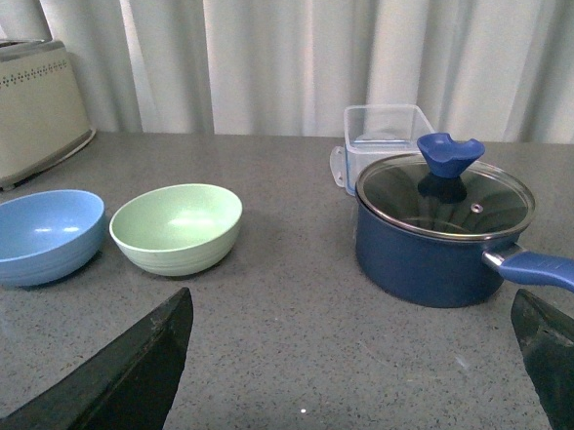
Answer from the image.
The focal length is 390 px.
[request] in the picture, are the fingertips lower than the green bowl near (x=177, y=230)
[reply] yes
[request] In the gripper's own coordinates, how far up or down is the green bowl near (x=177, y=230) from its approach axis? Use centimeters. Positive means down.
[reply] 18.1
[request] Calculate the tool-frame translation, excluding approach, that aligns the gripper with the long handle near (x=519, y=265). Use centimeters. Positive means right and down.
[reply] (15.2, 11.7)
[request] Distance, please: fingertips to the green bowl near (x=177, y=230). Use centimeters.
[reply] 39.8
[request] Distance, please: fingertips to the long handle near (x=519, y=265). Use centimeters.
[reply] 25.1
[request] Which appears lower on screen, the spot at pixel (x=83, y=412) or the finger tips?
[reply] the spot at pixel (x=83, y=412)
